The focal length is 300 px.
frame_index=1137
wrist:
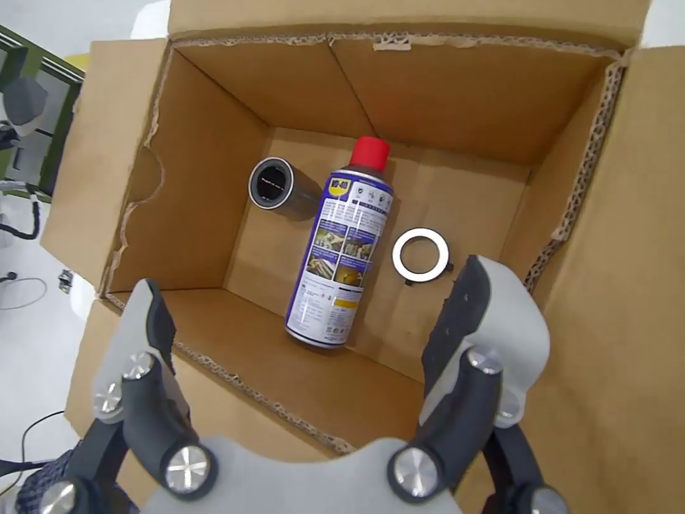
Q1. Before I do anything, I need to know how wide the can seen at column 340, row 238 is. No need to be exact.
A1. 6 centimeters

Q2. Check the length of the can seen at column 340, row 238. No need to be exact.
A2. 20 centimeters

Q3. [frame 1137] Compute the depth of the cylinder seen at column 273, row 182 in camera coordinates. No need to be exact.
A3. 30 centimeters

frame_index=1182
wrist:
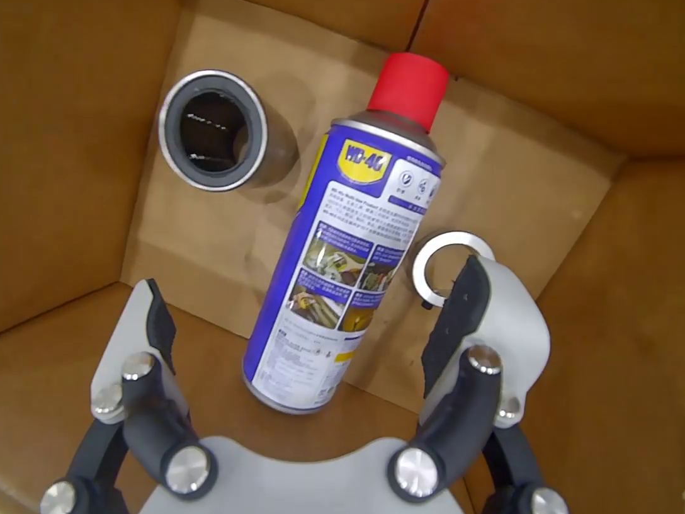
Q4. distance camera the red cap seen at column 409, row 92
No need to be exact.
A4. 14 centimeters

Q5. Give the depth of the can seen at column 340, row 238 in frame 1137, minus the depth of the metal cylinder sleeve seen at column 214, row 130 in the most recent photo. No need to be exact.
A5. 11 centimeters

